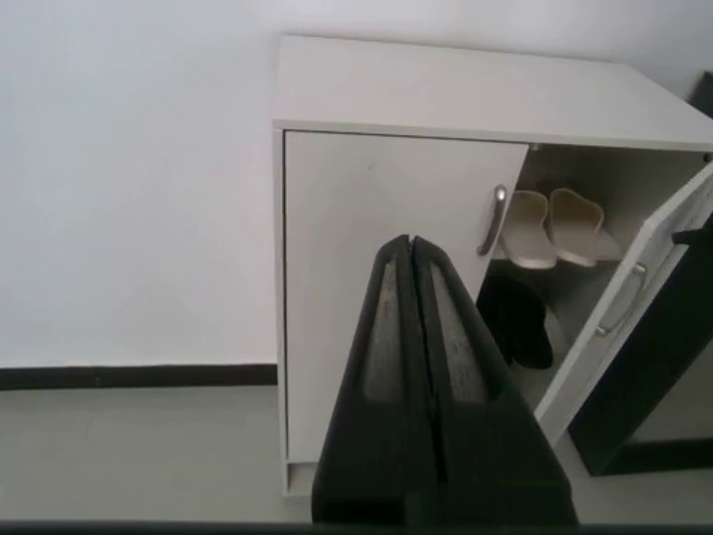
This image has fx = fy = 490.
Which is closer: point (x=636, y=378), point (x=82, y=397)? Point (x=636, y=378)
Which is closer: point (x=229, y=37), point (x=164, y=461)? Point (x=229, y=37)
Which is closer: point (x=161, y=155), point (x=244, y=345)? Point (x=161, y=155)
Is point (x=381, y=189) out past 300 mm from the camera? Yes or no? Yes
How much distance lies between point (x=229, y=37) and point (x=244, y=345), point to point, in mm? 640 mm
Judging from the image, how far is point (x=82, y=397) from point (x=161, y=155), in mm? 636 mm
